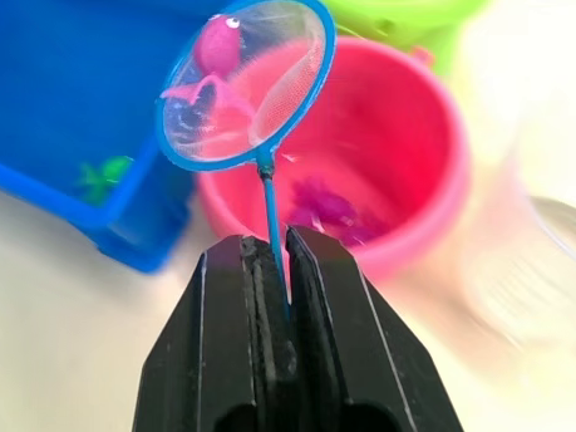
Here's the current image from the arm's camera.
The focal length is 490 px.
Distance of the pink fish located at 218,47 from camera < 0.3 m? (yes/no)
Yes.

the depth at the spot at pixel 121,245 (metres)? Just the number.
0.245

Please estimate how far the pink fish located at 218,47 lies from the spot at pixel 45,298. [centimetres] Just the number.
19.2

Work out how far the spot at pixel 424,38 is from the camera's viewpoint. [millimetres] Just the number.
249

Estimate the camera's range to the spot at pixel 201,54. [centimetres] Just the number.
18.0

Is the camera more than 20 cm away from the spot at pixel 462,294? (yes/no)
Yes.

